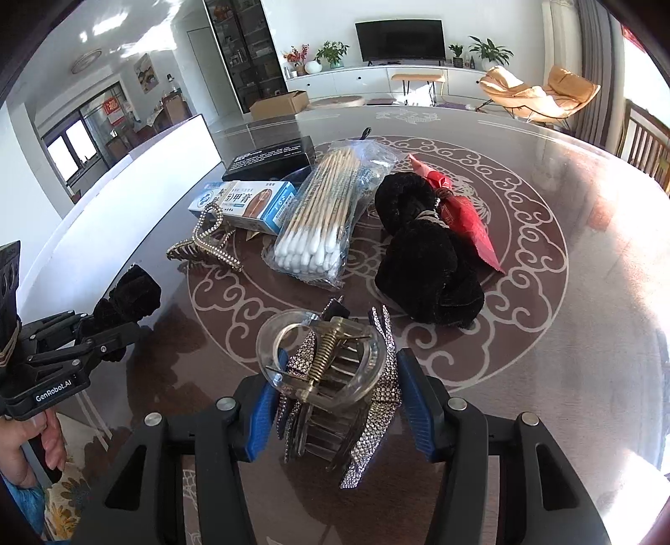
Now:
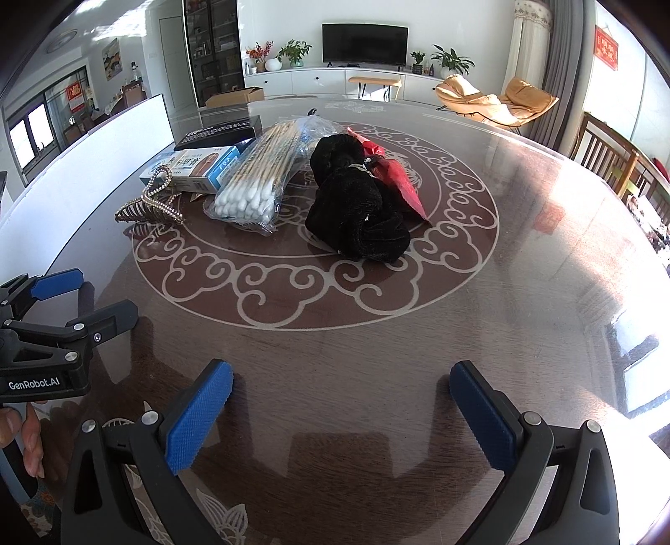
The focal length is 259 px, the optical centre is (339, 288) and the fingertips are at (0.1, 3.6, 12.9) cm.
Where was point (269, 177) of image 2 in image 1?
[332, 225]
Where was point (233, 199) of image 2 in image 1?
[295, 250]
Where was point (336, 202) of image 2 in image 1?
[410, 271]
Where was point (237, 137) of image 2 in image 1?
[289, 165]
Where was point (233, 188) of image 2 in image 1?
[293, 237]
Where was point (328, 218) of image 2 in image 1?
[402, 289]
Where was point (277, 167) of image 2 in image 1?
[338, 211]
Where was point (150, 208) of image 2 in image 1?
[204, 252]
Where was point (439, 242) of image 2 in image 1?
[511, 296]
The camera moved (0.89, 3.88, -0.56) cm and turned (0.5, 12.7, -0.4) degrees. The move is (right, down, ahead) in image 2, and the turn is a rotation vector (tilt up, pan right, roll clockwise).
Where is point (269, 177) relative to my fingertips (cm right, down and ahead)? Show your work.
Match in image 1: (332, 225)
Lens distortion: too large to triangulate
Depth: about 16.7 cm
Right of the camera: about -5.0 cm
Down from the camera: about -7.8 cm
From the fingertips = (right, down, depth) - fingertips = (-5.0, -7.8, 16.7) - (0.1, 3.6, 12.9) = (-5.1, -11.4, 3.8) cm
Is that point where the fingertips would close? no
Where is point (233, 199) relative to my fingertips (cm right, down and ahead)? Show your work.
Match in image 1: (295, 250)
Lens distortion: too large to triangulate
Depth: about 16.2 cm
Right of the camera: about -7.4 cm
Down from the camera: about -6.2 cm
From the fingertips = (right, down, depth) - fingertips = (-7.4, -6.2, 16.2) - (0.1, 3.6, 12.9) = (-7.5, -9.8, 3.3) cm
Is that point where the fingertips would close? no
